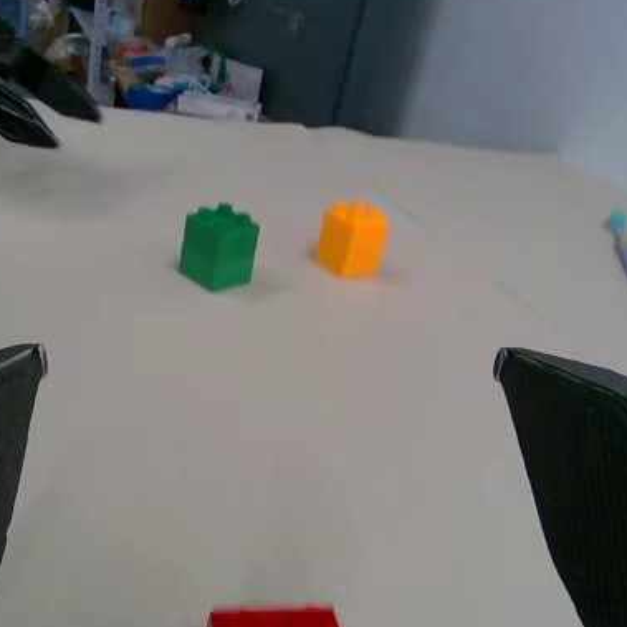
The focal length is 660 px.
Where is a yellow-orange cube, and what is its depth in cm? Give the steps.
Pixel: (356, 229)
Endpoints: (344, 276), (362, 200)
Apparent size = √((362 - 344)² + (276 - 200)²) = 78 px
Actual size ≈ 5.1 cm
Distance from the camera = focal length × actual size / apparent size = 660 × 5.1 / 78 = 43.2 cm
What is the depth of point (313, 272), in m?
0.430
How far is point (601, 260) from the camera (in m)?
0.558
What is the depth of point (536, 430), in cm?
9.0
